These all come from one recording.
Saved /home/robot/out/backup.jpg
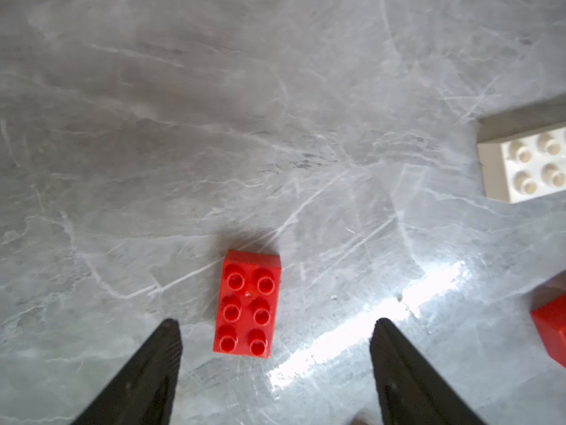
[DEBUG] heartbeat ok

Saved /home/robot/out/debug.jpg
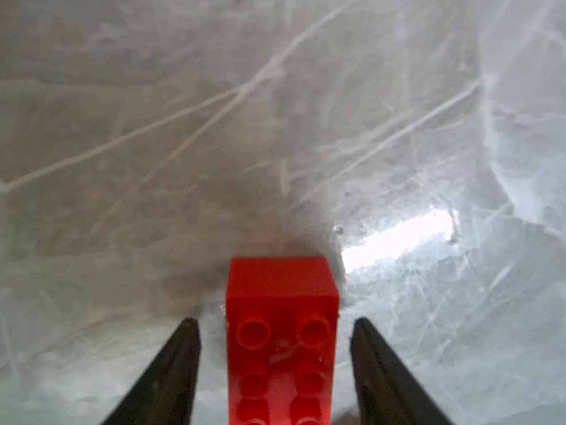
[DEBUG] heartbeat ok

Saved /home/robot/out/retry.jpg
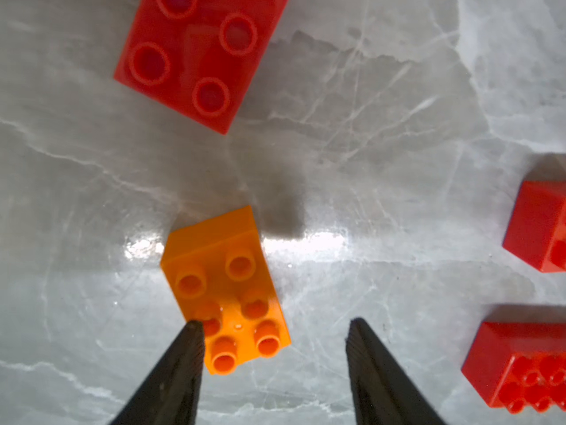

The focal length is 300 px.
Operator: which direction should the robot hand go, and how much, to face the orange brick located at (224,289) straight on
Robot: left by 1.7 centimeters, up by 1.0 centimeters
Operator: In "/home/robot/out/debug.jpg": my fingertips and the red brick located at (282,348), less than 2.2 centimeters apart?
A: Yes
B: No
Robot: A
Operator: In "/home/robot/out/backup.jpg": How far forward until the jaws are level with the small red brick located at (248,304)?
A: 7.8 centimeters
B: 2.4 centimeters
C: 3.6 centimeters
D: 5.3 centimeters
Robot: D
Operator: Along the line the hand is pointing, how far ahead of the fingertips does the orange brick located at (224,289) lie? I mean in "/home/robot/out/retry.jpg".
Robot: 0.9 centimeters
